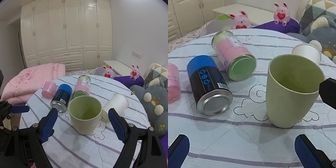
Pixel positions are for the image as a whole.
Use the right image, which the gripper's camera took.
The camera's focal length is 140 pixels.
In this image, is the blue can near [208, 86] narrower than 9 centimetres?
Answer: Yep
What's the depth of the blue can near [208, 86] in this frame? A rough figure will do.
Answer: The blue can near [208, 86] sits 21 centimetres from the camera.
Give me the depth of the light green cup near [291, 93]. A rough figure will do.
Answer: The light green cup near [291, 93] sits 15 centimetres from the camera.
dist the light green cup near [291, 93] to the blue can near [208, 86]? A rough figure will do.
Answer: In the real scene, the light green cup near [291, 93] and the blue can near [208, 86] are separated by 13 centimetres, point to point.
